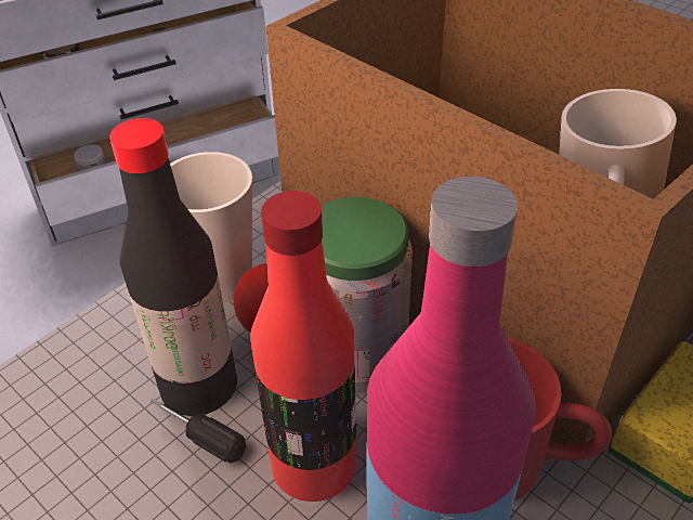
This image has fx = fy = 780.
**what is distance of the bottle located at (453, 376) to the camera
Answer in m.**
~0.312 metres

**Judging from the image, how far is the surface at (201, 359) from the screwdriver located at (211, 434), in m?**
~0.054 metres

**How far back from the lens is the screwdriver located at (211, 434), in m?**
~0.537 metres

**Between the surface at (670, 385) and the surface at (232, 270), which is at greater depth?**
the surface at (232, 270)

